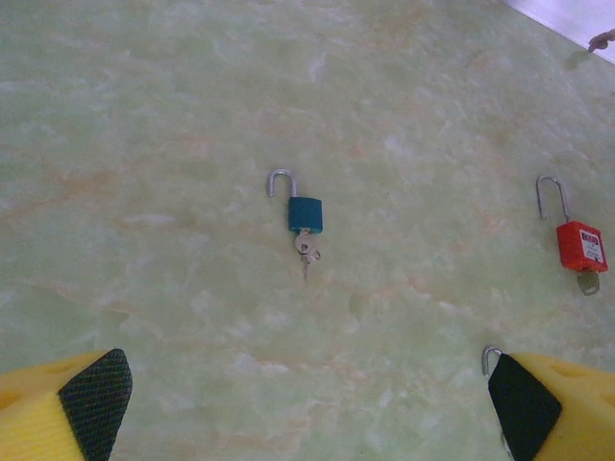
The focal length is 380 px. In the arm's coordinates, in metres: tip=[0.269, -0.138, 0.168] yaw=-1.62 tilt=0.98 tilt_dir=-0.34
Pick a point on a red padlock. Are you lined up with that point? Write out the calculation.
Red padlock: pixel (581, 249)
Where the gripper would land, going straight down: (210, 373)
Gap right in the picture ~ 0.341 m
Gap up in the picture ~ 0.126 m
Picture right, in the arm's axes = (cos(yaw), sin(yaw)) = (cos(-1.62), sin(-1.62)) = (-0.049, -0.999)
Picture up, in the arm's axes = (-sin(yaw), cos(yaw)) = (0.999, -0.049)
Move = gap right * picture right + gap up * picture up = 0.341 * (-0.049, -0.999) + 0.126 * (0.999, -0.049) = (0.109, -0.347) m
Target = tip + move = (0.269, -0.138) + (0.109, -0.347) = (0.378, -0.485) m
Distance to move = sqrt(0.109**2 + (-0.347)**2) = 0.364 m
Lined up (within 0.02 m)? 0.364 >= 0.02, so no
